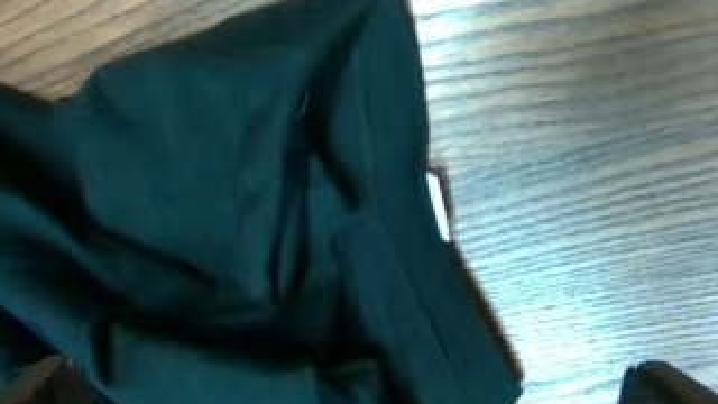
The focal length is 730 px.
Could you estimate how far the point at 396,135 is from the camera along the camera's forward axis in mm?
261

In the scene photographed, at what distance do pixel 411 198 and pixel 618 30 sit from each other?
93 mm

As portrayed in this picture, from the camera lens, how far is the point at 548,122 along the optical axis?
0.815 feet

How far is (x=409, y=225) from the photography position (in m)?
0.277

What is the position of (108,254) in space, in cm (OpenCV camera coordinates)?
(-10.2, 2.1, 29.8)

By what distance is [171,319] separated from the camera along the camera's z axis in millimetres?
296

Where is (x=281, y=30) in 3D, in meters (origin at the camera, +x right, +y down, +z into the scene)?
(-0.027, -0.060, 0.251)

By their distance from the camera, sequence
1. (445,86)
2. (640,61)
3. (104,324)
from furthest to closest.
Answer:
(104,324), (445,86), (640,61)

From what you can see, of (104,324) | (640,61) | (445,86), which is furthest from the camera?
(104,324)

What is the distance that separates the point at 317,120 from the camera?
0.264 metres

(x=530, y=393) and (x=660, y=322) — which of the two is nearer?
(x=660, y=322)

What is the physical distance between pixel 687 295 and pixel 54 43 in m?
0.260

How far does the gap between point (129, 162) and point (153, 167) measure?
1.1 cm

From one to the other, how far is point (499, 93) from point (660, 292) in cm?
9.2

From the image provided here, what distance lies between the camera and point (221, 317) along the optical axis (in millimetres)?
292

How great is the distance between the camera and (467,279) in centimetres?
28.2

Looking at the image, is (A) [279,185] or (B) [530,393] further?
(B) [530,393]

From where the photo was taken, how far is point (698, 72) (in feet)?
0.751

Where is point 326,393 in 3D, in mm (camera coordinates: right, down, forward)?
(-12, 72, 284)

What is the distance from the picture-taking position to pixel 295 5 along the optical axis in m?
0.253

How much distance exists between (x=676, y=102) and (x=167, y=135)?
0.179 metres

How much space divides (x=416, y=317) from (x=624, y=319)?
77 millimetres

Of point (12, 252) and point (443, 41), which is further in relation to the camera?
point (12, 252)
